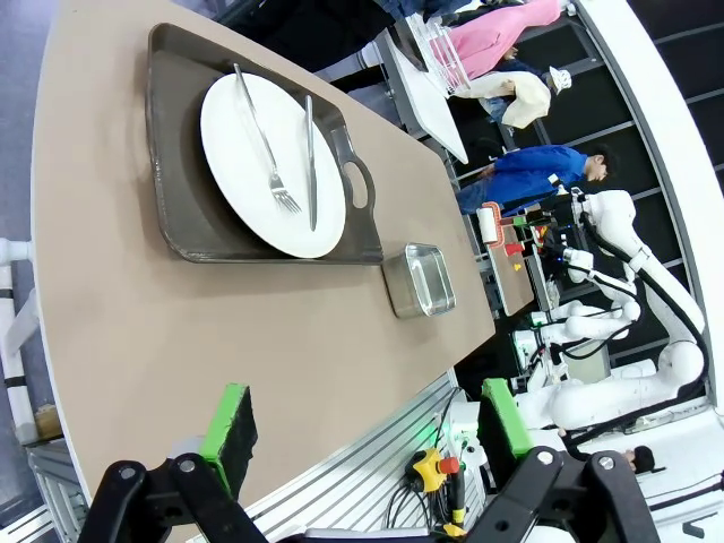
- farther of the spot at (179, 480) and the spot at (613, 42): spot at (613, 42)
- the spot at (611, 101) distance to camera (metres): 3.83
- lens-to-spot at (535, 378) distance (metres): 2.19
